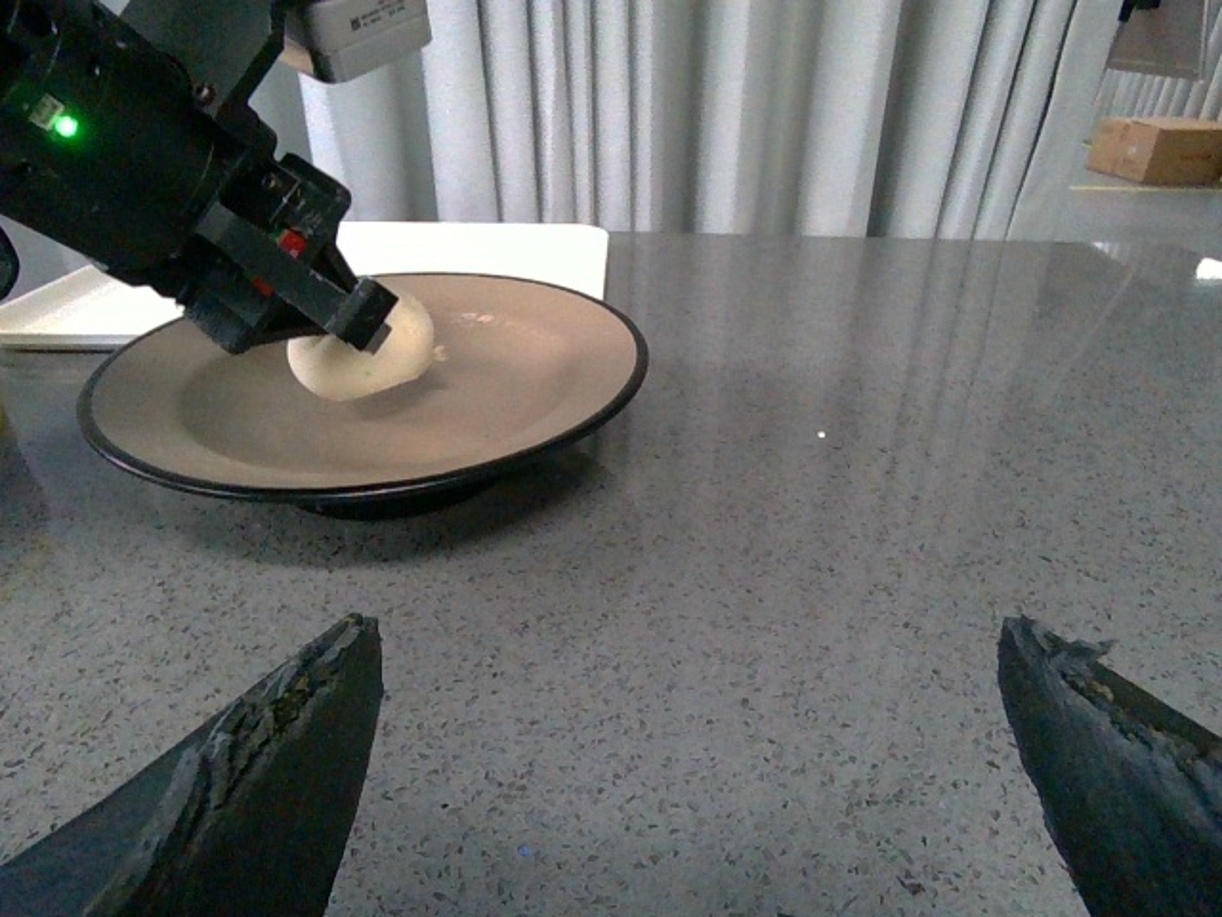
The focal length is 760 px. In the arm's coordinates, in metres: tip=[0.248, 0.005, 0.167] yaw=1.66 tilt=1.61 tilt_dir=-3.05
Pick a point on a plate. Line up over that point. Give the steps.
Plate: at (518, 373)
Where the gripper would land: below the picture
Error right in the picture ≈ -0.055 m
Error up in the picture ≈ 0.262 m
Picture right, in the arm's axes = (cos(yaw), sin(yaw)) = (cos(1.66), sin(1.66)) = (-0.089, 0.996)
Picture up, in the arm's axes = (-sin(yaw), cos(yaw)) = (-0.996, -0.089)
Move = error right * picture right + error up * picture up = -0.055 * (-0.089, 0.996) + 0.262 * (-0.996, -0.089) = (-0.256, -0.078) m
Target = tip + move = (0.248, 0.005) + (-0.256, -0.078) = (-0.008, -0.073) m
Distance to move = sqrt((-0.256)^2 + (-0.078)^2) = 0.268 m
Already lined up (within 0.02 m)? 0.268 >= 0.02, so no
